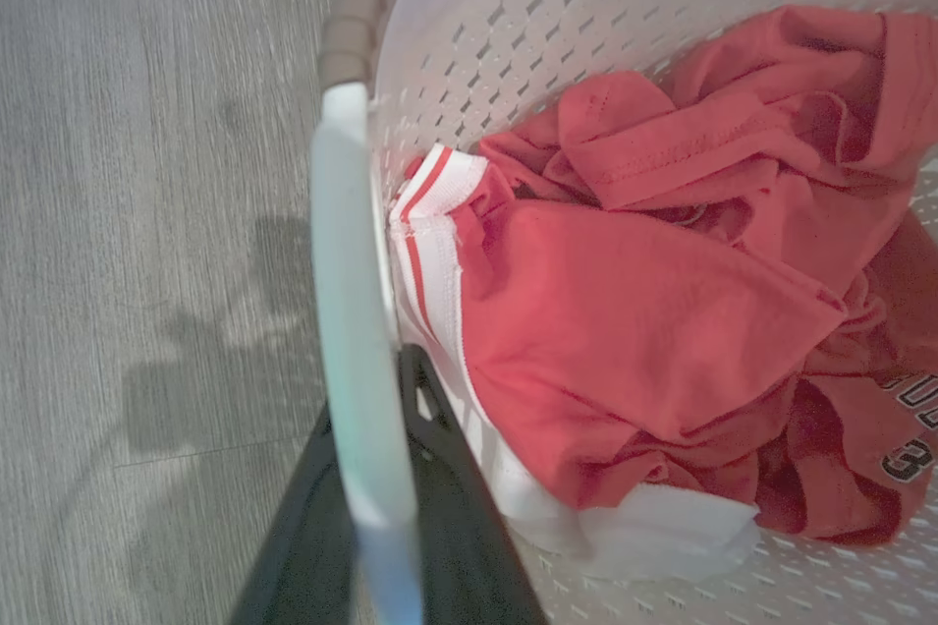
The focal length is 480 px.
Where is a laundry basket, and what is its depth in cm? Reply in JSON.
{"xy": [463, 35], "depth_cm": 14.0}
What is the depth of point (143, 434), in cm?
24.5
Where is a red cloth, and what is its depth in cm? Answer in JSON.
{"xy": [706, 281], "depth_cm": 17.7}
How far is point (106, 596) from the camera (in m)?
0.239
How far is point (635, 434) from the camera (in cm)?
18.7
